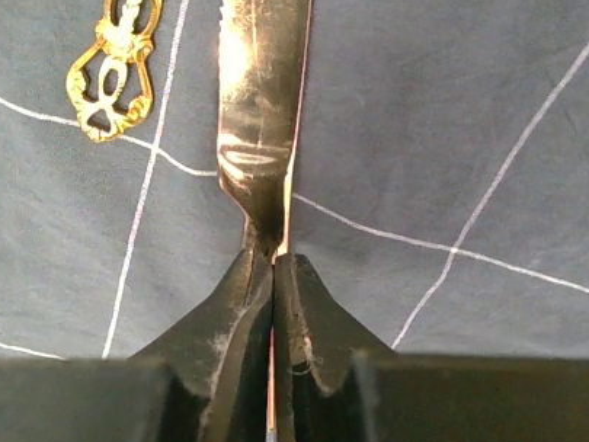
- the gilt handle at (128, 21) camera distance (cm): 12.6
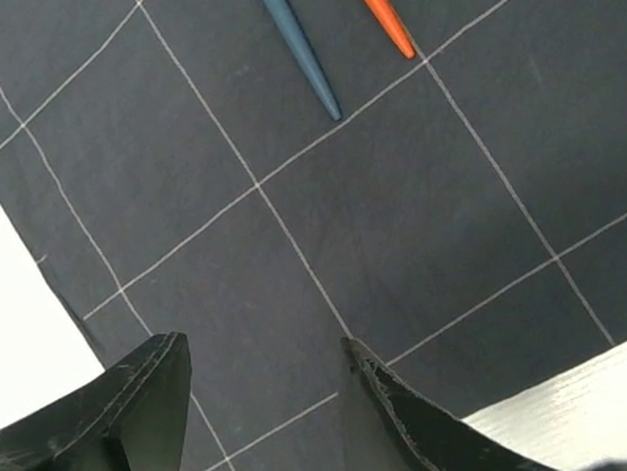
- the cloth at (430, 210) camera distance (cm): 25.7
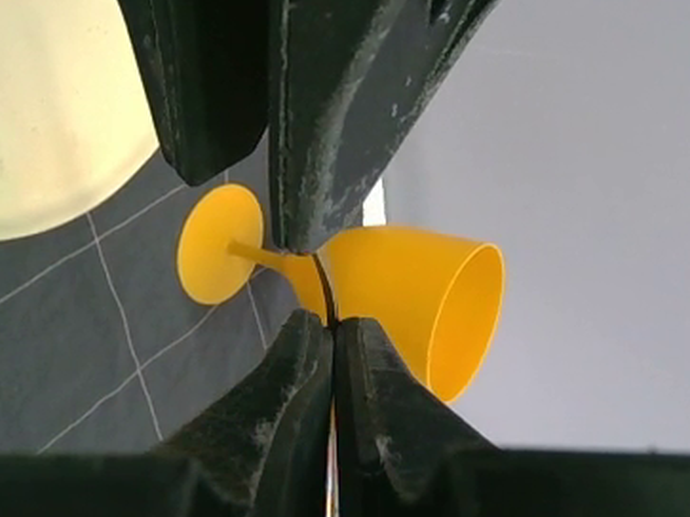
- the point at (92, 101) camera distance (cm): 34.0
